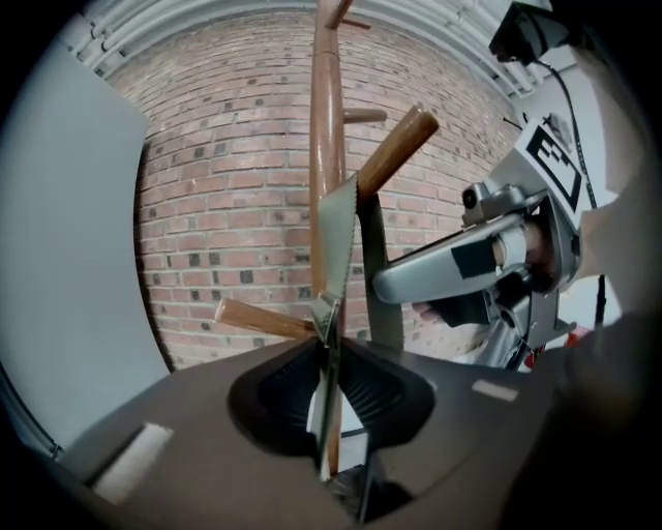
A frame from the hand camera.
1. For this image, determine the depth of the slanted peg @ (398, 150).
~8.5 cm.
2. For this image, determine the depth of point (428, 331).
~59.8 cm.
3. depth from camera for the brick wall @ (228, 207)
~39.9 cm.
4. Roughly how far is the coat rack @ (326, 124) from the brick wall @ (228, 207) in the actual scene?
~41.2 cm.
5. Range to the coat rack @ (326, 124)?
~11.9 cm.
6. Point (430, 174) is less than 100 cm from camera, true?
Yes.
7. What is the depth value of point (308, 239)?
~45.5 cm.
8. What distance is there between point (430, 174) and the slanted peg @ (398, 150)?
~58.6 cm.
